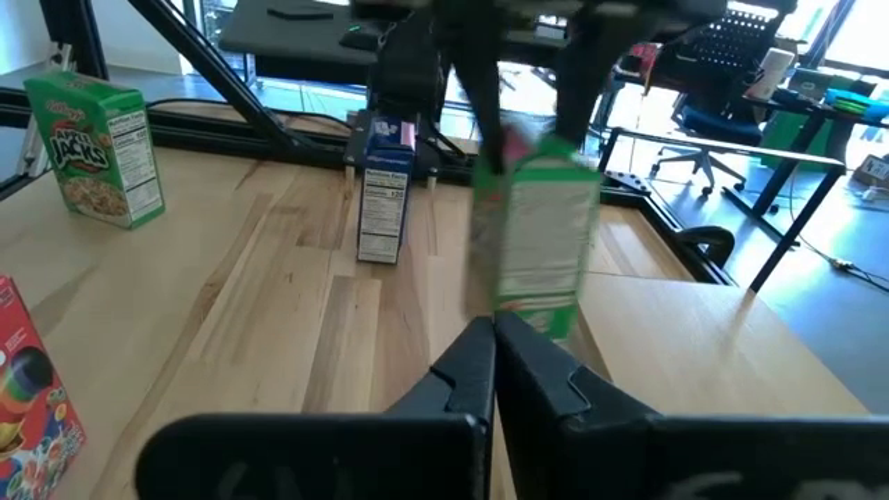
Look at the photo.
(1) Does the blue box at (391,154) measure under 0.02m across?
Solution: No
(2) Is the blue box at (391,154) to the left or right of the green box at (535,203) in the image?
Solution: Left
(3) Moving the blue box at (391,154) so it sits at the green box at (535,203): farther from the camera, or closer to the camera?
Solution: Closer
